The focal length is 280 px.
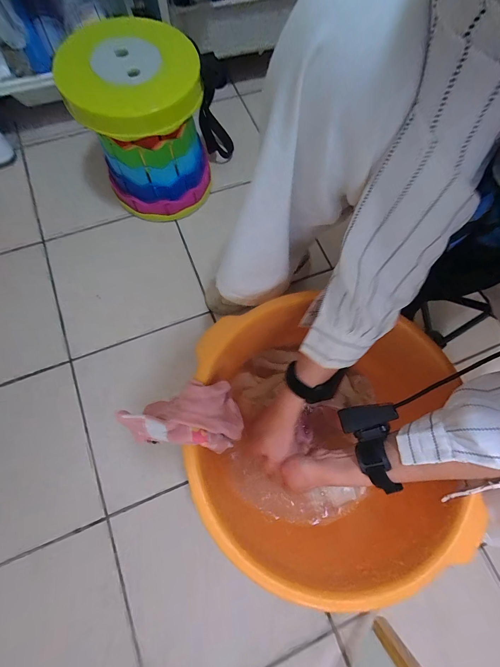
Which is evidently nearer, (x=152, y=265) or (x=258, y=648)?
(x=258, y=648)

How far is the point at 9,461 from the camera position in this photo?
56.7cm

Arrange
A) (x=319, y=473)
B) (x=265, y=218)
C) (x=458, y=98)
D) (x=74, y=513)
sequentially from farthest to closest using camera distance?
(x=74, y=513) > (x=319, y=473) > (x=265, y=218) > (x=458, y=98)

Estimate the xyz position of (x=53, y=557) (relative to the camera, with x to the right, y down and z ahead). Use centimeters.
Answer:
(-33.9, 38.6, 48.9)

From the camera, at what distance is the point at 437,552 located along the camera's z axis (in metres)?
0.310

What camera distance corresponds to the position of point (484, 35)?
0.153 m

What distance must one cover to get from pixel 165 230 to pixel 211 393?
1.649ft

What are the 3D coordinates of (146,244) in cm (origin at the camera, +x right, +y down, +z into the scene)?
(-24.5, -20.9, 67.0)

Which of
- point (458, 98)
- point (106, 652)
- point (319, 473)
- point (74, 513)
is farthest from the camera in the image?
point (74, 513)

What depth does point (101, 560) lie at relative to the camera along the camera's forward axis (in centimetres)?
49.1

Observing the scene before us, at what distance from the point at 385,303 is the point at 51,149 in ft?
3.210

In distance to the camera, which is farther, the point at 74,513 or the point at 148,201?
the point at 148,201

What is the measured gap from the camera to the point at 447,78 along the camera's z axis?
16.9 cm

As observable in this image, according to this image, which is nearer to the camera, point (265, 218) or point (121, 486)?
point (265, 218)

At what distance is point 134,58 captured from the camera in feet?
1.759

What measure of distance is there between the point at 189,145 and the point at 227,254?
42.3 cm

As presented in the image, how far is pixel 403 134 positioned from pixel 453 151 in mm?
35

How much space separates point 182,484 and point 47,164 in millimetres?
924

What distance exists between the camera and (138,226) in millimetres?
692

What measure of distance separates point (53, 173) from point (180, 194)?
1.513 ft

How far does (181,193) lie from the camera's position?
0.650 metres

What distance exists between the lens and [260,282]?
38.6 cm

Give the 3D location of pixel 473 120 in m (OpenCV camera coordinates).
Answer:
(0.141, -0.134, 0.179)
